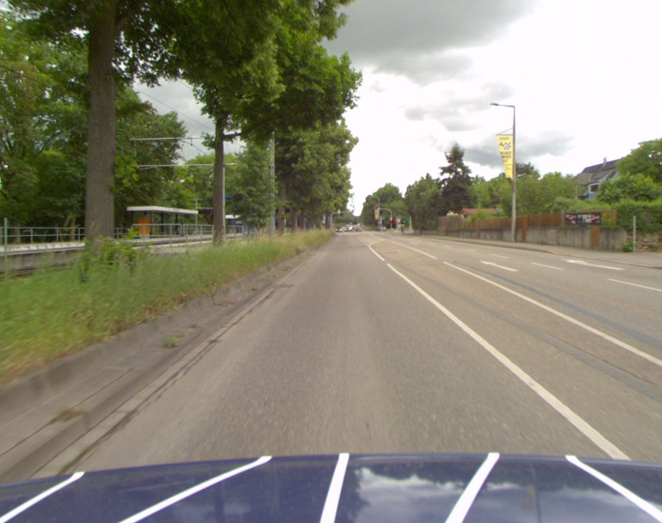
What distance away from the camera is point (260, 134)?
17.4 meters

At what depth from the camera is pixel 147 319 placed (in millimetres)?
6040

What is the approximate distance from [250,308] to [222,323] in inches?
73.7

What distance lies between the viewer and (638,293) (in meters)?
10.2

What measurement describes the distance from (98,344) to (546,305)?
306 inches

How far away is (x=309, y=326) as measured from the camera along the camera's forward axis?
7.73 meters

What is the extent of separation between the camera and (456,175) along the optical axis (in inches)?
2516

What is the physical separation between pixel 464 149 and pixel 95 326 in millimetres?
66546

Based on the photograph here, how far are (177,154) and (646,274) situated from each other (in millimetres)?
36075

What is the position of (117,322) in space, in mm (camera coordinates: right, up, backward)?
(-2785, -786, -5957)

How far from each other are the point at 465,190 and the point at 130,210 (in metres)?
44.3

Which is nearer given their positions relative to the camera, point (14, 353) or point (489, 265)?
point (14, 353)

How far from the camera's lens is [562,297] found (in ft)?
31.8

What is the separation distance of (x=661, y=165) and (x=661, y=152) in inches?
64.4

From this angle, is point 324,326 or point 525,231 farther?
point 525,231

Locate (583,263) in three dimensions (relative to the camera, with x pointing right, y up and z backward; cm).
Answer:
(1038, -7, -1782)

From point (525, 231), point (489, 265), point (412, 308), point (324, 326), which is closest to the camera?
point (324, 326)

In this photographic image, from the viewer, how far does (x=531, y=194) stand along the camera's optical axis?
4118 centimetres

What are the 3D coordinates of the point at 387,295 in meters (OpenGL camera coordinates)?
(1.40, -0.81, -10.89)

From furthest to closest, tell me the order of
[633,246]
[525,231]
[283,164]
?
[525,231]
[283,164]
[633,246]

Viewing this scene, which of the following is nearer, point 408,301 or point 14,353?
point 14,353

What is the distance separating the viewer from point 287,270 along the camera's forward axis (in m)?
16.4

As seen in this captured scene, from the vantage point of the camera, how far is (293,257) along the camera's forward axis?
68.8ft
